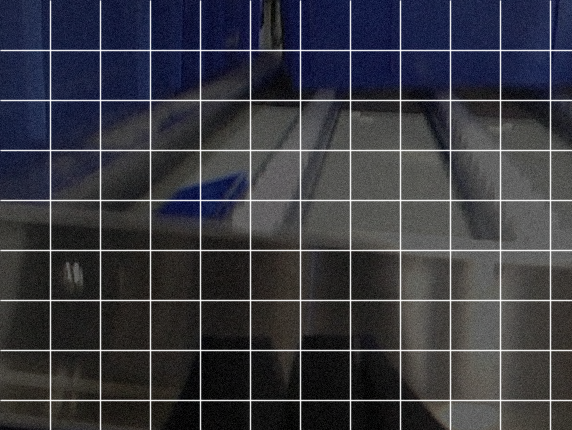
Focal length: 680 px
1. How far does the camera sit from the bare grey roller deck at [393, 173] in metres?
0.586 m.
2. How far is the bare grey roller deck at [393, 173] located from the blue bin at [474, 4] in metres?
0.297 m.
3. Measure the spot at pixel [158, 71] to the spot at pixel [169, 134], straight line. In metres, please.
0.149 m.
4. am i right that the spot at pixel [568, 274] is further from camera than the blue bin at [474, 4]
No.
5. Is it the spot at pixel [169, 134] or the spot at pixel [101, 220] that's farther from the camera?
The spot at pixel [169, 134].
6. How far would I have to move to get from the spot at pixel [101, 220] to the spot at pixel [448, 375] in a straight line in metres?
0.146 m.
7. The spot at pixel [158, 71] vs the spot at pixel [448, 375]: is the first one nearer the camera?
No.
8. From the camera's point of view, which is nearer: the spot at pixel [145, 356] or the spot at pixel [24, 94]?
The spot at pixel [145, 356].
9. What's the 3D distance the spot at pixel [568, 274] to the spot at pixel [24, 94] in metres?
0.292 m.
